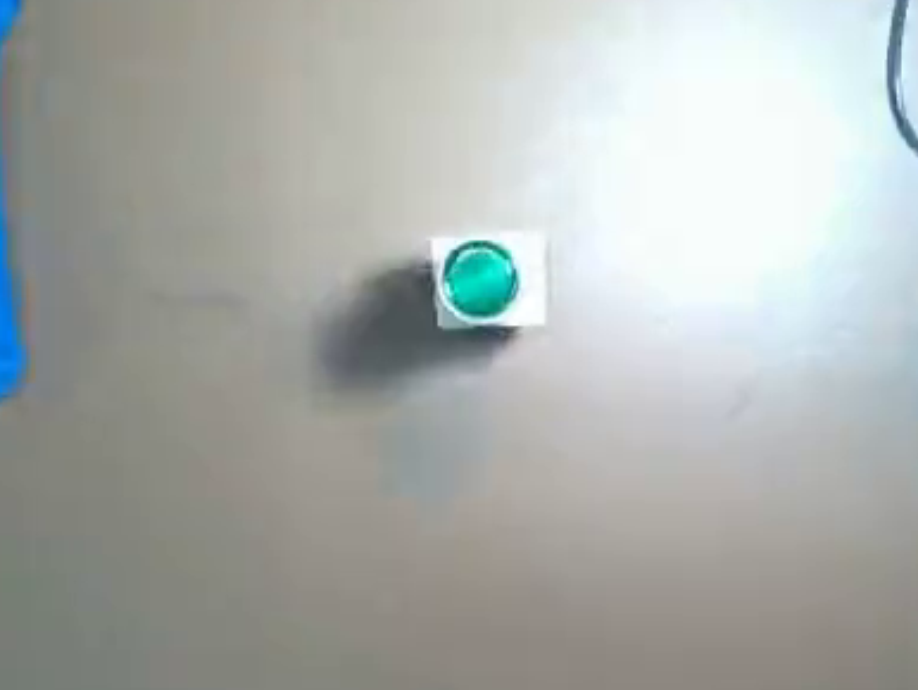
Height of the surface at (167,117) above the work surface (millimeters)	0
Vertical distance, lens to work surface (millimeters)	357
